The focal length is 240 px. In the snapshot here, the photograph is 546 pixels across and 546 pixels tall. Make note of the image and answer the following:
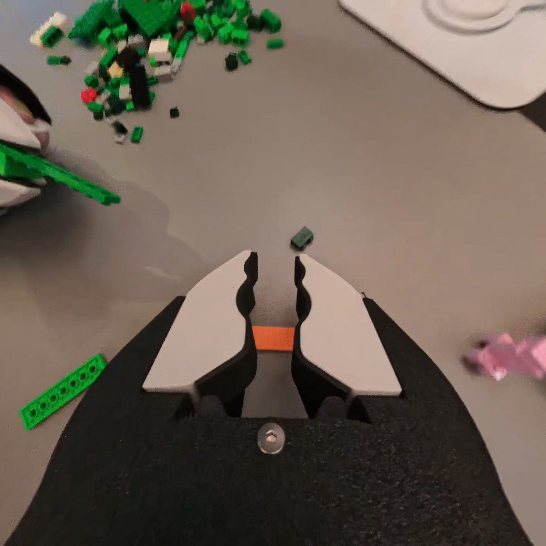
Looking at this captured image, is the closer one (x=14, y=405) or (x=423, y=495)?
(x=423, y=495)

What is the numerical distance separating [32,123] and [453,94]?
12.83 inches

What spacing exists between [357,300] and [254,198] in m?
0.143

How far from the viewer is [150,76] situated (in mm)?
250

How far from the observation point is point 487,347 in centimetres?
15.1

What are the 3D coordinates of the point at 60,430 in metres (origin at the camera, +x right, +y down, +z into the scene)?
(-0.150, 0.111, 0.169)

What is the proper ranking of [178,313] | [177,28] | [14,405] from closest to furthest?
[178,313] < [14,405] < [177,28]

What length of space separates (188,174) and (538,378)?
0.300 m

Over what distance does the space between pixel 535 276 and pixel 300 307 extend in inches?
7.32

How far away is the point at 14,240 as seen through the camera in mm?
212

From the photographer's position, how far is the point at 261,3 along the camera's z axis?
265mm

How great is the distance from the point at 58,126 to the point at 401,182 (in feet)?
1.098

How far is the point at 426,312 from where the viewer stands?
0.169 meters

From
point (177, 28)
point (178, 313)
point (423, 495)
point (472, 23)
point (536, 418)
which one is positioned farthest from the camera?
point (177, 28)

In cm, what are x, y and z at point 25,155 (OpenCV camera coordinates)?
(-11.0, -5.2, 10.6)

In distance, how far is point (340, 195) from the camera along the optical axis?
7.79 inches

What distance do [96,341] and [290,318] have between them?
5.91 inches

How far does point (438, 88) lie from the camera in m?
0.217

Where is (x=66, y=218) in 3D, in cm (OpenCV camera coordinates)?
(-18.4, -4.9, 21.4)

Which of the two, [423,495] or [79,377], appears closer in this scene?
[423,495]

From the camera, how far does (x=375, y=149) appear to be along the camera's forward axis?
0.206m

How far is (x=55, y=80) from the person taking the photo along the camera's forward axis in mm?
259

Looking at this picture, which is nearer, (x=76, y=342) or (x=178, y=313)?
(x=178, y=313)
